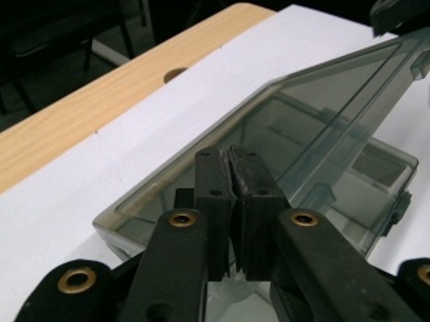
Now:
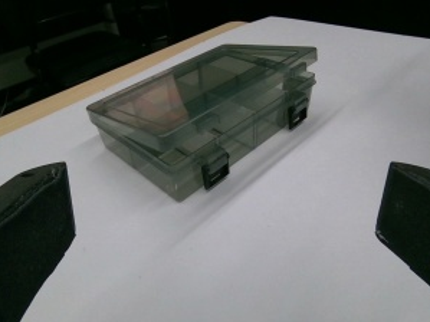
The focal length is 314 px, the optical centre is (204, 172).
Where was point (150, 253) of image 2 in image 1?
out of view
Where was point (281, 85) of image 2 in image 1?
[391, 193]
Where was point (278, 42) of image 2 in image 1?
[316, 54]
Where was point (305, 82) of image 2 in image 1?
[412, 177]
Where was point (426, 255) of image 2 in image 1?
on the gripper
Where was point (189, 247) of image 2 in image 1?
out of view
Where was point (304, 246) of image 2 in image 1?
out of view
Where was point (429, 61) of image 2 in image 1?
out of view
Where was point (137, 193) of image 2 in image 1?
out of view
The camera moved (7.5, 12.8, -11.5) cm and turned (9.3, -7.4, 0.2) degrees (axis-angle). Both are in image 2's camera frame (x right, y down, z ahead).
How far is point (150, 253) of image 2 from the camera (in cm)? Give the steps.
Same point in image 1: out of view, so can't triangulate
Depth ~ 22.4 cm
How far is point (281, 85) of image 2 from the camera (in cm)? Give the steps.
Same point in image 1: (391, 193)
Lens distortion: small
Without the rotation = (391, 193) rotated by (-9.3, 7.4, -0.2) degrees = (457, 249)
Parallax in x = 457 - 281 = 176 px
Pixels from centre = 457 - 204 = 253 px
Depth = (focal length * move right - pixels from centre * move ahead) / parallax = (314 * 7.5 - 253 * (-11.5)) / 176 = (2355 - (-2909.5)) / 176 = 5264.5 / 176 = 29.9 cm
